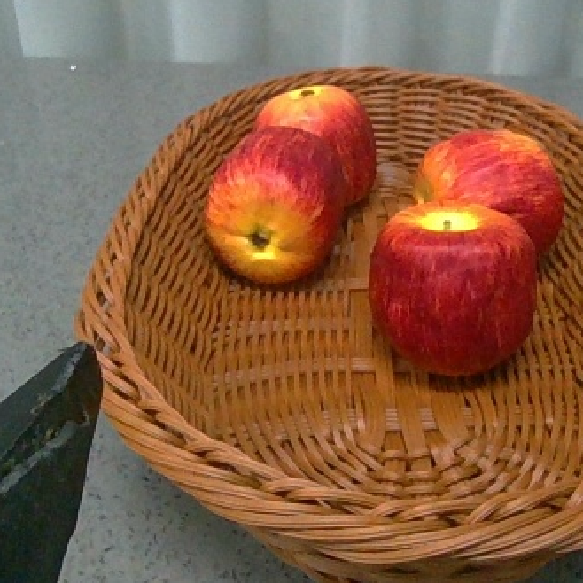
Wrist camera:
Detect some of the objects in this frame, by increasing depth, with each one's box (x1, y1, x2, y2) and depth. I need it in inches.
- red apple: [369, 202, 537, 376], 10.2 in
- red apple: [204, 128, 346, 284], 12.4 in
- red apple: [415, 129, 564, 255], 12.6 in
- red apple: [255, 85, 377, 206], 14.8 in

